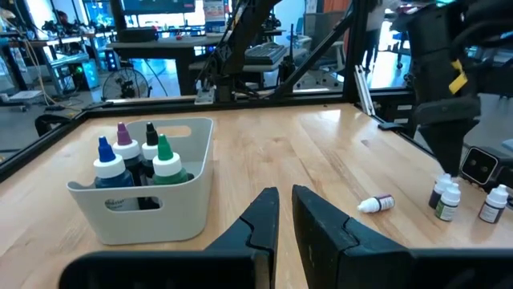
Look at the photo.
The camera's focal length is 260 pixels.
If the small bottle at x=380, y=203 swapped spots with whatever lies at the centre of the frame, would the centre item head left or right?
right

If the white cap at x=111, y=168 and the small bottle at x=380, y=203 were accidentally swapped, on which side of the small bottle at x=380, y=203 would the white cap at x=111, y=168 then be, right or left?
right

